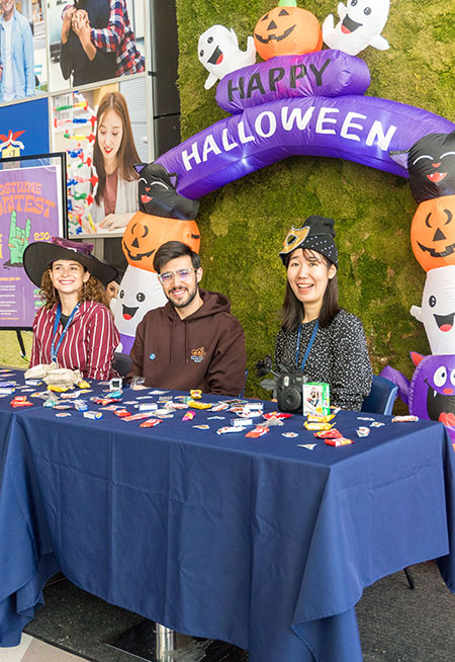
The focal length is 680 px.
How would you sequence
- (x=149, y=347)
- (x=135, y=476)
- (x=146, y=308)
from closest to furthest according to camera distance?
1. (x=135, y=476)
2. (x=149, y=347)
3. (x=146, y=308)

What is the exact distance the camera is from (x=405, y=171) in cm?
322

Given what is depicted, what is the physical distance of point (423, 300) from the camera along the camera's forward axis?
3.31 metres

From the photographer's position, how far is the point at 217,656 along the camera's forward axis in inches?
84.0

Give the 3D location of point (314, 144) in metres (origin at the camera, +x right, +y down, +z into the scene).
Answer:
(0.45, -0.96, 3.52)

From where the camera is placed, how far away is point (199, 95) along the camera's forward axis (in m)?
4.56

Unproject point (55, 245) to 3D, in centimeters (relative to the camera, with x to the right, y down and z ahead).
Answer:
(-87, -43, 344)

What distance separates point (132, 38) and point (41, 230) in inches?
61.9

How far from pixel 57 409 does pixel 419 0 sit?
285cm

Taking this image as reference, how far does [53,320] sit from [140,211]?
3.76ft

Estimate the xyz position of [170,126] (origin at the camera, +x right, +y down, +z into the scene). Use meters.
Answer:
(-0.40, -1.45, 4.84)

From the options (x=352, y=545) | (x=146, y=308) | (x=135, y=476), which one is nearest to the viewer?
(x=352, y=545)

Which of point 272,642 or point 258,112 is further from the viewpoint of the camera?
point 258,112

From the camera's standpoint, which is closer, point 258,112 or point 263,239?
point 258,112

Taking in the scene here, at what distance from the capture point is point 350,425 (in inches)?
75.8

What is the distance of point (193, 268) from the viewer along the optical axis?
2.95 m

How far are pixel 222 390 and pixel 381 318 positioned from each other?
1.32 meters

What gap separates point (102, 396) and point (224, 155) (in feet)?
6.04

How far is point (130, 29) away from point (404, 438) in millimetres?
4193

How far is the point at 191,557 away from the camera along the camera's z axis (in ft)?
5.76

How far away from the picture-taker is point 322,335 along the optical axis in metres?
2.57

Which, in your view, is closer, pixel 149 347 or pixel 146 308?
pixel 149 347

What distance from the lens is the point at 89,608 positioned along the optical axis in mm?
2500
